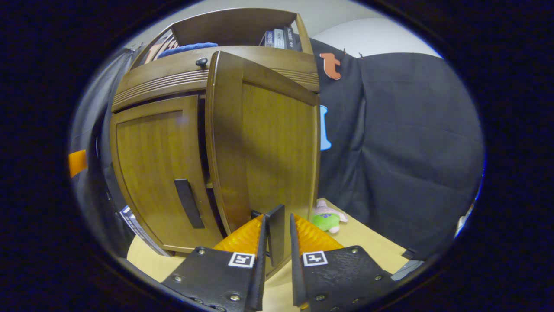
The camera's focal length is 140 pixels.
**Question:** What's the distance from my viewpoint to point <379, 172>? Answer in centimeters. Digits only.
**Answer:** 79.5

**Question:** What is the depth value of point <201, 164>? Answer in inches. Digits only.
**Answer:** 9.3

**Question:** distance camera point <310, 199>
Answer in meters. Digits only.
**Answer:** 0.350

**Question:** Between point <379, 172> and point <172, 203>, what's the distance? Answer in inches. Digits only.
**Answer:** 43.9

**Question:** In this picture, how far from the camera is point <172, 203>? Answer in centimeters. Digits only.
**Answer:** 22.4

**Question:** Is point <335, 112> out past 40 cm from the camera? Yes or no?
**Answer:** yes

